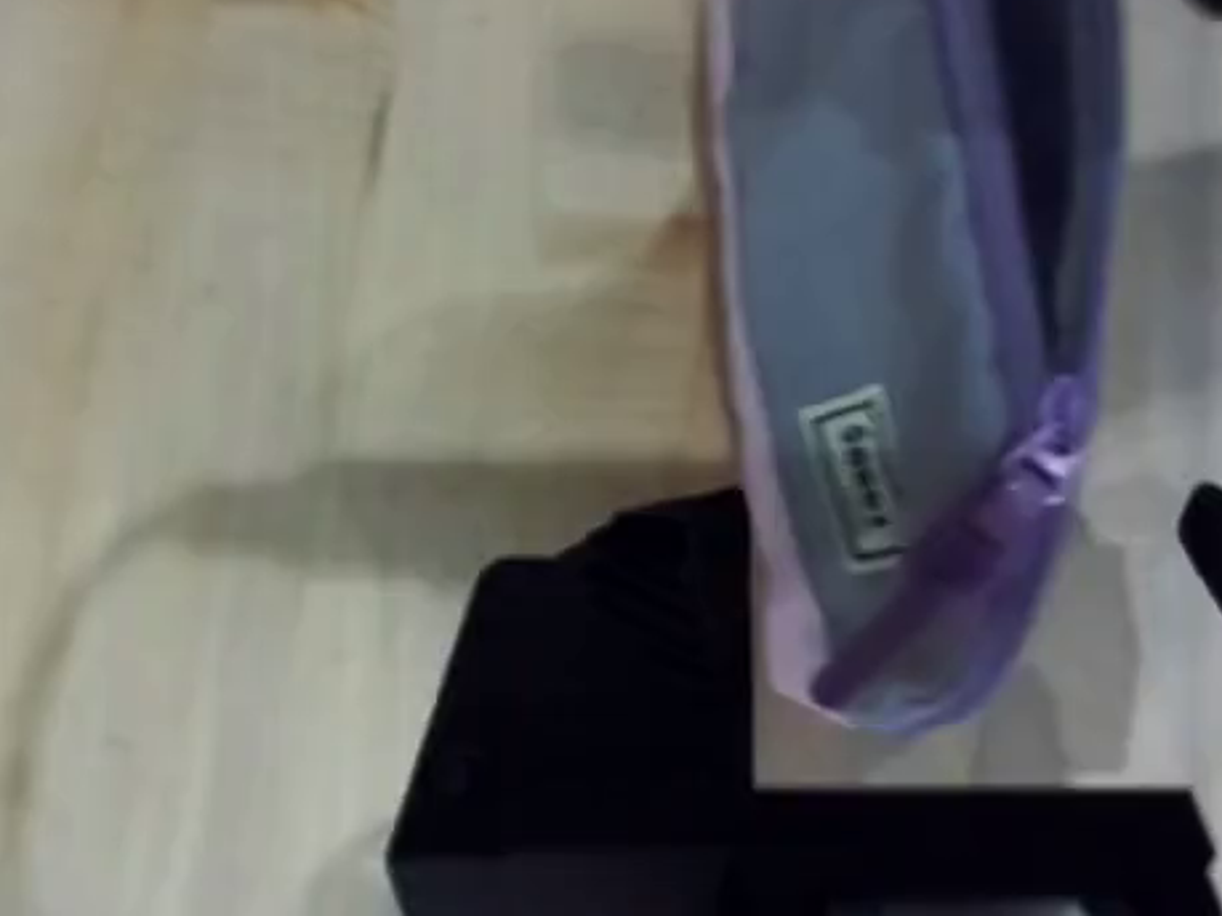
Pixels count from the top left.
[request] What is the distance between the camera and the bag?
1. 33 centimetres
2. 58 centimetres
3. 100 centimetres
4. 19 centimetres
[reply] 4.
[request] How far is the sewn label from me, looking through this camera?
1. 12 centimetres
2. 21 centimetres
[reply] 2.
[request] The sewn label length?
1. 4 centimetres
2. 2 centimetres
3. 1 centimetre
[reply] 1.
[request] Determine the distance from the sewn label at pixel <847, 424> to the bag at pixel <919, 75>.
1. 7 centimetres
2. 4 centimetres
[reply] 1.
